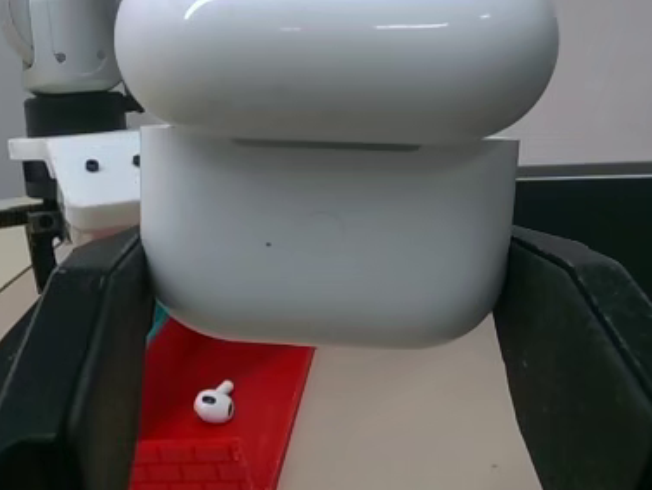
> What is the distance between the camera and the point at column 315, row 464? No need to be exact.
264 mm
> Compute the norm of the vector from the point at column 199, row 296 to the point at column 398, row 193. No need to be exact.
29 mm
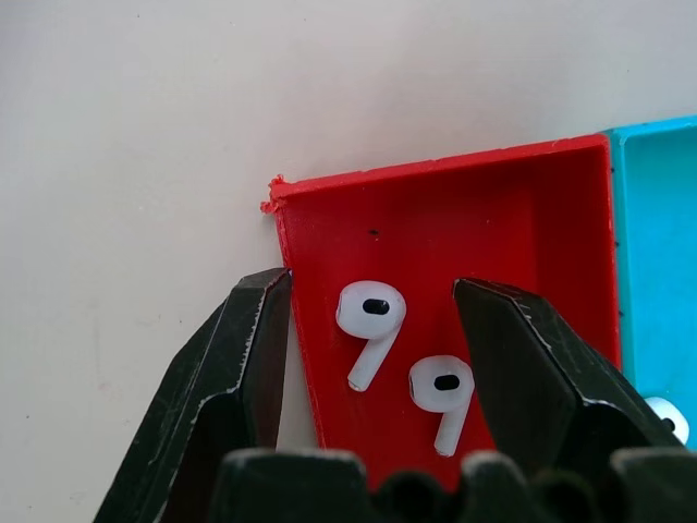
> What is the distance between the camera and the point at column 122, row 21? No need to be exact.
105 mm
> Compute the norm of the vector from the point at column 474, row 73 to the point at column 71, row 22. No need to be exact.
101 mm
